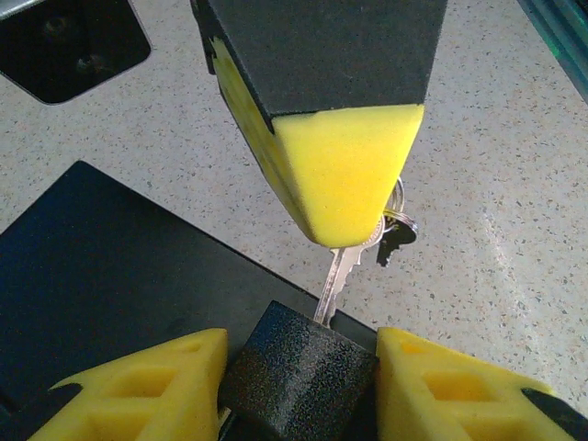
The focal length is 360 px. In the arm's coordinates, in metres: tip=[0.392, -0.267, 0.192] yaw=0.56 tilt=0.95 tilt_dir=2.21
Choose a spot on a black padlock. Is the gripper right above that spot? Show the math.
Black padlock: at (296, 378)
Going straight down, the gripper lands at: (298, 351)
Gap right in the picture: about 0.000 m
Gap up in the picture: about -0.007 m
Picture right, in the arm's axes = (cos(yaw), sin(yaw)) = (cos(0.56), sin(0.56)) = (0.847, 0.531)
Picture up, in the arm's axes = (-sin(yaw), cos(yaw)) = (-0.531, 0.847)
Move = gap right * picture right + gap up * picture up = 0.000 * (0.847, 0.531) + (-0.007) * (-0.531, 0.847) = (0.004, -0.006) m
Goal = tip + move = (0.392, -0.267) + (0.004, -0.006) = (0.396, -0.273) m
Length of the move = sqrt(0.004^2 + (-0.006)^2) = 0.007 m
Lined up (within 0.02 m)? 0.007 < 0.02, so yes
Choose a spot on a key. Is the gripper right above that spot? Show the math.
Key: at (335, 280)
Going straight down, the gripper lands at: (298, 351)
Gap right in the picture: about 0.010 m
Gap up in the picture: about 0.018 m
Picture right, in the arm's axes = (cos(yaw), sin(yaw)) = (cos(0.56), sin(0.56)) = (0.847, 0.531)
Picture up, in the arm's axes = (-sin(yaw), cos(yaw)) = (-0.531, 0.847)
Move = gap right * picture right + gap up * picture up = 0.010 * (0.847, 0.531) + 0.018 * (-0.531, 0.847) = (-0.001, 0.021) m
Goal = tip + move = (0.392, -0.267) + (-0.001, 0.021) = (0.391, -0.246) m
Length of the move = sqrt((-0.001)^2 + 0.021^2) = 0.021 m
Lined up (within 0.02 m)? 0.021 >= 0.02, so no
